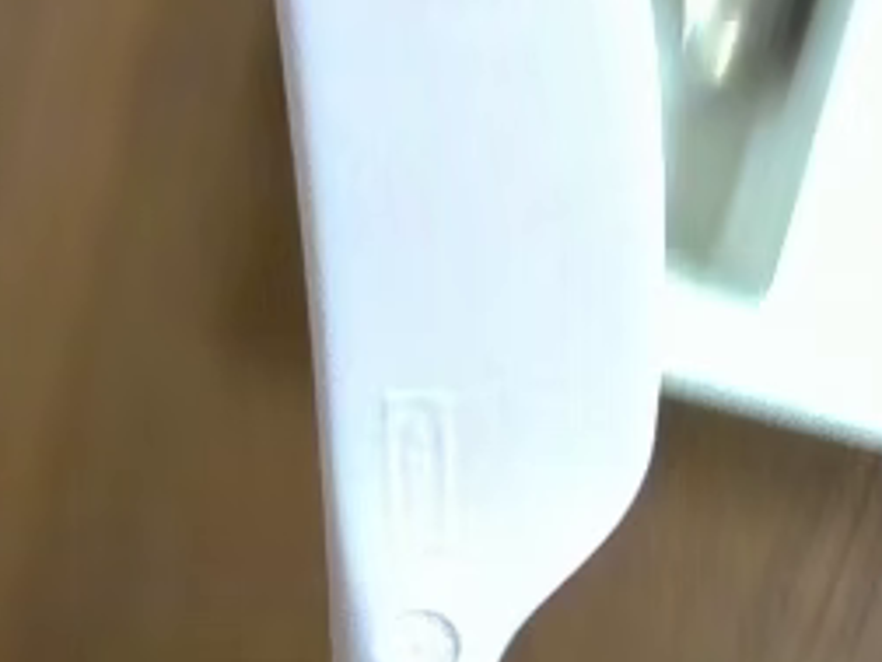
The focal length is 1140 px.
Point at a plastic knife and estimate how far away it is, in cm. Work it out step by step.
Location: (460, 323)
Endpoints: (324, 429), (656, 413)
Size in the image = sqrt((656 - 324)^2 + (429 - 413)^2) = 332 px
True size: about 2.5 cm
Distance from the camera = focal length * true size / size in the image = 1140 * 2.5 / 332 = 8.6 cm
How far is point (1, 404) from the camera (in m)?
0.392
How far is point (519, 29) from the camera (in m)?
0.076
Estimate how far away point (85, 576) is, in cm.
39.8
